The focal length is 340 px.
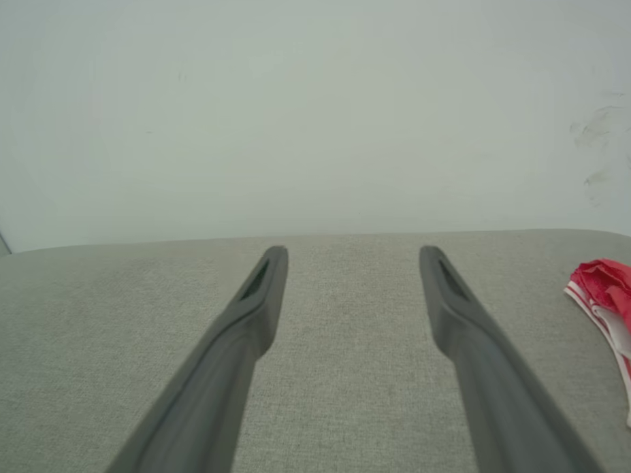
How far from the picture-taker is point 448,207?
24.81 inches

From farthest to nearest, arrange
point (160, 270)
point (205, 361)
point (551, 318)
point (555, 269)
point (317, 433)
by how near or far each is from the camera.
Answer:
point (160, 270) > point (555, 269) > point (551, 318) > point (317, 433) > point (205, 361)

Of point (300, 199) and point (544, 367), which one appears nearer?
point (544, 367)

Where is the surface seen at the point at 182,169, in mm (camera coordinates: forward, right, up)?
(728, -277, 140)

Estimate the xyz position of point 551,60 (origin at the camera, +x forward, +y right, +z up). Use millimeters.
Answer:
(491, 376, 284)

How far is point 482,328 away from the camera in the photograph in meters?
0.073

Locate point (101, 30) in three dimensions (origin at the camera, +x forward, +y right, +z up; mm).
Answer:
(641, -396, 381)

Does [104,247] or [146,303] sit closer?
[146,303]

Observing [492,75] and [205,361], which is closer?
[205,361]

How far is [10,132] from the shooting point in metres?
0.793

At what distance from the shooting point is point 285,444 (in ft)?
0.718

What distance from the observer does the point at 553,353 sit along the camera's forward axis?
24.5 cm

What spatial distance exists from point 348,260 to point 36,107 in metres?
0.776

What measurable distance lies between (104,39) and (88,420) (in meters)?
0.677

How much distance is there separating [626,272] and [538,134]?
1.273 feet

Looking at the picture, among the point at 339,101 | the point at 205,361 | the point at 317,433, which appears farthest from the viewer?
the point at 339,101

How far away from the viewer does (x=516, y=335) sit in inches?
10.52

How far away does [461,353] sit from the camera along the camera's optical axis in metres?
0.075

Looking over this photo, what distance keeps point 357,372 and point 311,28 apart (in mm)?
544

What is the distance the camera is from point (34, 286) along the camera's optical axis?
48.1 cm

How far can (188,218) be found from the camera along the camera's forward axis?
775 mm

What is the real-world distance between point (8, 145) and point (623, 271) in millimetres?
1140

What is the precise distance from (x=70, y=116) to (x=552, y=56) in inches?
36.42
